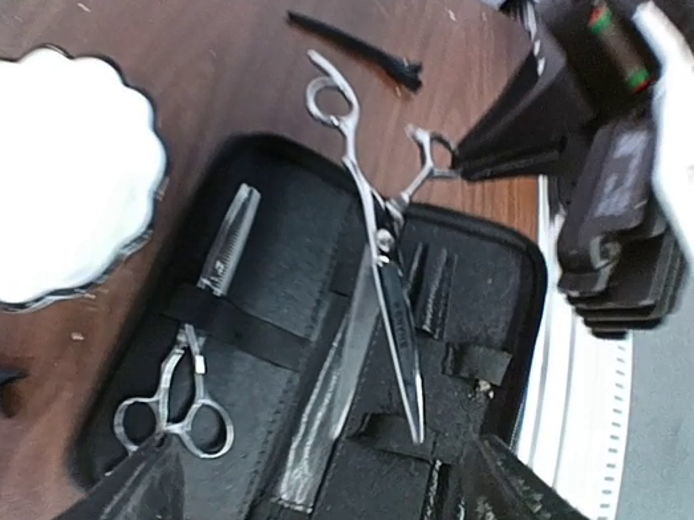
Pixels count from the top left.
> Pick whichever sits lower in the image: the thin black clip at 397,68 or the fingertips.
the fingertips
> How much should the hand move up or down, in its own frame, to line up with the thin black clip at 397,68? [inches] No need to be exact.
up: 3 inches
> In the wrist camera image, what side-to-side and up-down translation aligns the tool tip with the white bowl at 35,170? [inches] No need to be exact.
left: 5 inches; up: 2 inches
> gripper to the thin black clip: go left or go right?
right
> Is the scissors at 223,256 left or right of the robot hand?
left
